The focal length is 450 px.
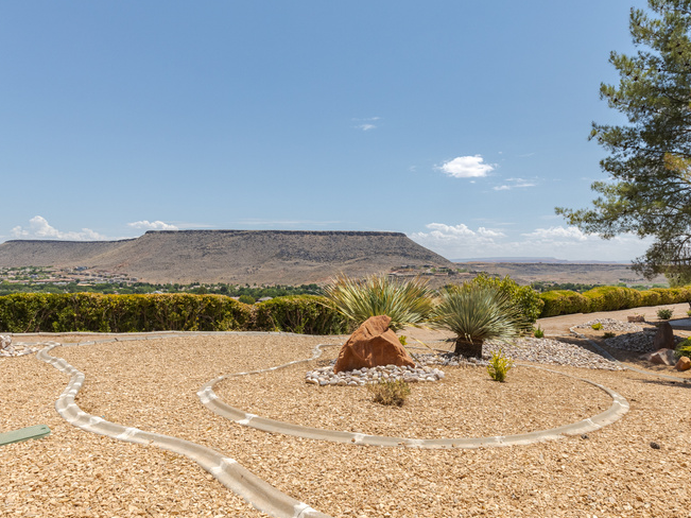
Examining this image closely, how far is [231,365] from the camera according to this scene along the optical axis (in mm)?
7762

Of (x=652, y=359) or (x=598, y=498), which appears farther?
(x=652, y=359)

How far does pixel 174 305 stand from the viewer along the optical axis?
12771 millimetres

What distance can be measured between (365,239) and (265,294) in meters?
44.4

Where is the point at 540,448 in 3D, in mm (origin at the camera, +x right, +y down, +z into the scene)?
(1800, 1751, 3948)

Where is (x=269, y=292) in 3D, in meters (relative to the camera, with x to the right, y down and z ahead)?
(-6.90, 3.20, 41.16)

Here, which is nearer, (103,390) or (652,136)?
(103,390)

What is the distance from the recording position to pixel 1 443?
13.5 feet

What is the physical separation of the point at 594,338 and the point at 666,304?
728 inches

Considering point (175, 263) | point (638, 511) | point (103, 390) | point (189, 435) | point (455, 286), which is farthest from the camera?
point (175, 263)

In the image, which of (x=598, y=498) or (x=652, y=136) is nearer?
(x=598, y=498)

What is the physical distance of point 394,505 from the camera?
300 cm

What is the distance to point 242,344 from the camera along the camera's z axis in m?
10.1

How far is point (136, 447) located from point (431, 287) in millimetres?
6953

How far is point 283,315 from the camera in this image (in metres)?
13.1

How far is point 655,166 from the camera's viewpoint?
1308 cm

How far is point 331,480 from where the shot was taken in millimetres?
3392

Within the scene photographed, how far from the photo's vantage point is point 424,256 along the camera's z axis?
74.6 metres

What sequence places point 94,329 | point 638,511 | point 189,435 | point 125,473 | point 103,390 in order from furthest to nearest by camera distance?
point 94,329 > point 103,390 > point 189,435 > point 125,473 > point 638,511

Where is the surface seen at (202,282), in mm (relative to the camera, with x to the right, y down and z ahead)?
(-19508, 3491, 62176)

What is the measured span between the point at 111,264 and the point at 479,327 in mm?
84911

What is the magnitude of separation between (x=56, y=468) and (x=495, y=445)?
3.72 m

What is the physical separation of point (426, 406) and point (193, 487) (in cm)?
288
